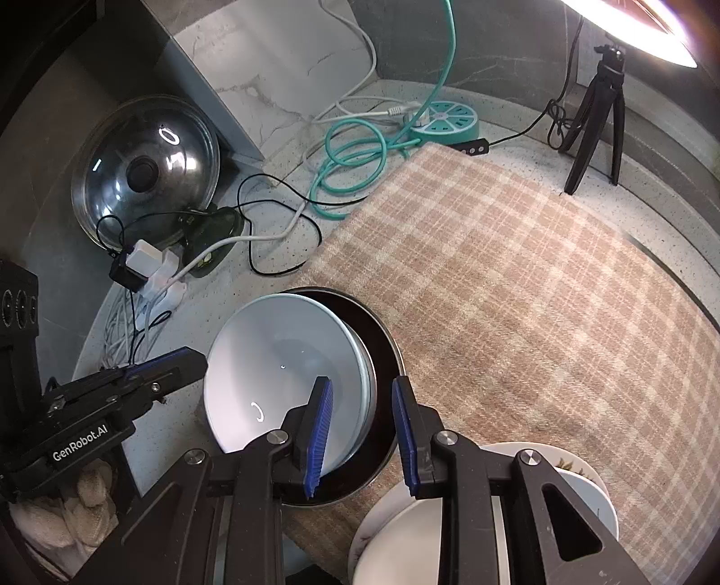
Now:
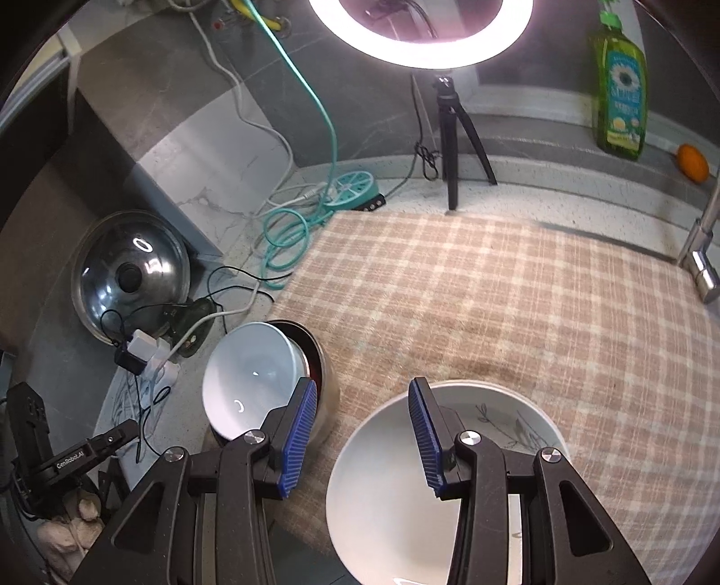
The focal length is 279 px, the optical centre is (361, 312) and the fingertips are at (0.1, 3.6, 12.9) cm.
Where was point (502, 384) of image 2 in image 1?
[583, 451]
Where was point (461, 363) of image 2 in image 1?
[555, 415]
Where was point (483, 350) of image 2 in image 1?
[581, 405]
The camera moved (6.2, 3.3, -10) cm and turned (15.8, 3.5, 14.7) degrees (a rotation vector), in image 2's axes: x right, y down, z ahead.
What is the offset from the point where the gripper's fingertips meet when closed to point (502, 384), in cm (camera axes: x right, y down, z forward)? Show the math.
Same point in image 1: (583, 451)
Lens distortion: too large to triangulate
Depth ~ 22.6 cm
Right of the camera ~ 12.9 cm
Down from the camera ~ 6.6 cm
From the fingertips = (right, down, depth) - fingertips = (12.9, 6.6, 22.6) - (0.1, 3.6, 12.9) = (12.8, 3.0, 9.7) cm
Would the fingertips close on that exact spot? no
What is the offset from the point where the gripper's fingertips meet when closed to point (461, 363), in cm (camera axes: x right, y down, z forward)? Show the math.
Same point in image 1: (555, 415)
Lens distortion: too large to triangulate
Depth ~ 25.0 cm
Right of the camera ~ 9.5 cm
Down from the camera ~ 4.9 cm
From the fingertips = (right, down, depth) - fingertips = (9.5, 4.9, 25.0) - (0.1, 3.6, 12.9) = (9.4, 1.3, 12.1) cm
Would the fingertips close on that exact spot? no
